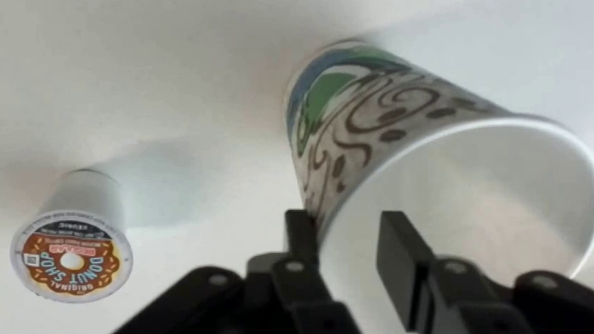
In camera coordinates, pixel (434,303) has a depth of 0.128 metres.
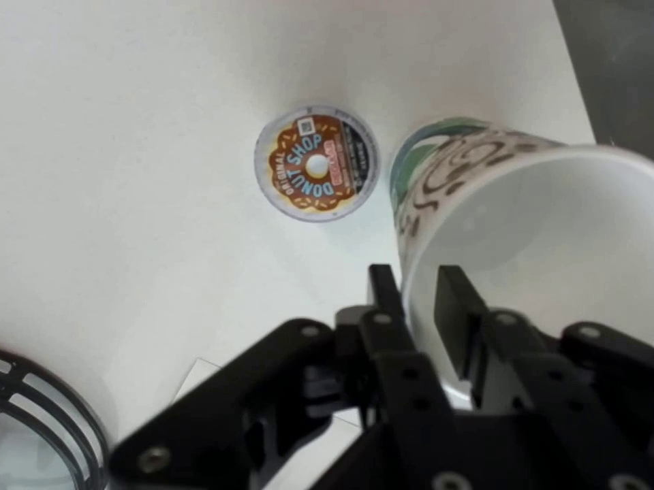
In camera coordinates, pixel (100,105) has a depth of 0.236 metres.
